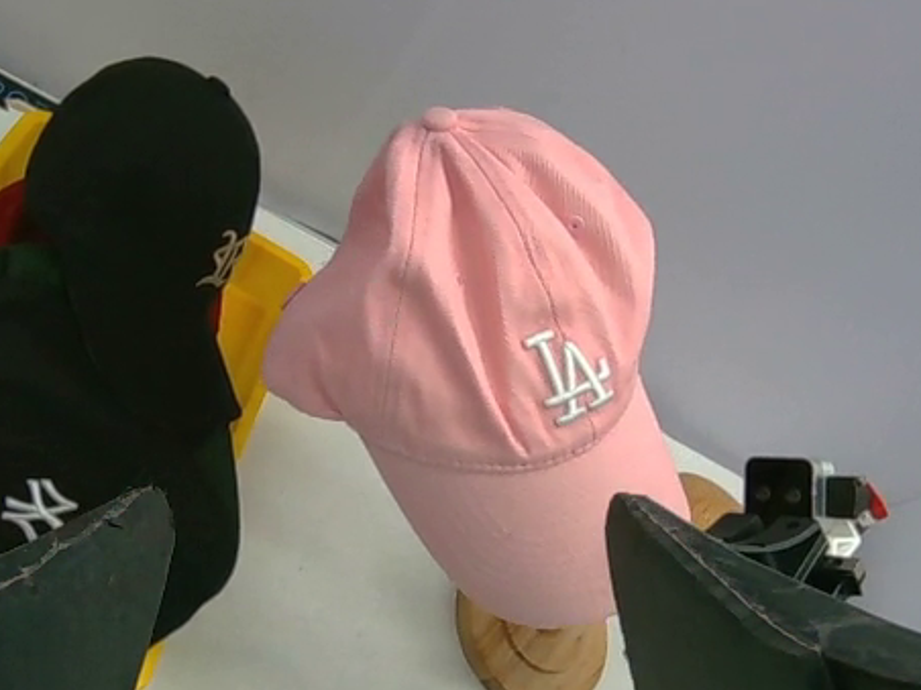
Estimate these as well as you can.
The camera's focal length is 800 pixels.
**How far off is the wooden stand seen at [540, 672] from the black hat seen at [141, 169]?
a. 295 mm b. 493 mm c. 823 mm d. 177 mm**
b

**What would a ruler say the black hat seen at [141, 169] is, lengthwise?
a. 216 mm b. 688 mm c. 121 mm d. 386 mm**
a

**Does the black hat seen at [141, 169] stretch wider than 58 mm?
a. No b. Yes**
b

